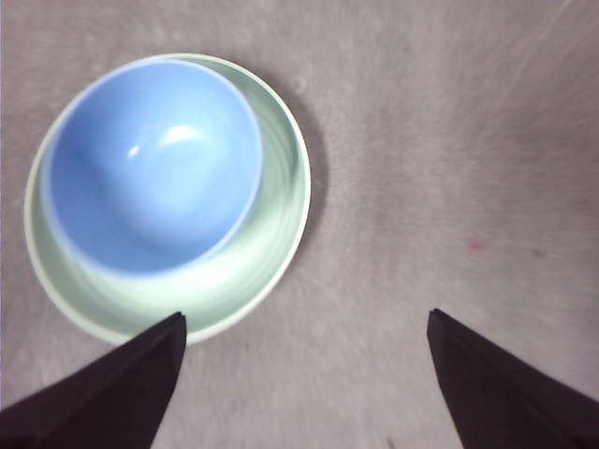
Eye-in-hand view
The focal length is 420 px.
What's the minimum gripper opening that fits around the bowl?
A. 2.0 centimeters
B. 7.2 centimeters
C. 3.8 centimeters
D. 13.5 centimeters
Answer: D
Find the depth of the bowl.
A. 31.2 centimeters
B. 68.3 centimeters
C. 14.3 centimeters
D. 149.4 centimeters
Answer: A
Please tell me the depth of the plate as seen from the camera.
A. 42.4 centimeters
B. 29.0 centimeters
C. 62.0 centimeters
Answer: B
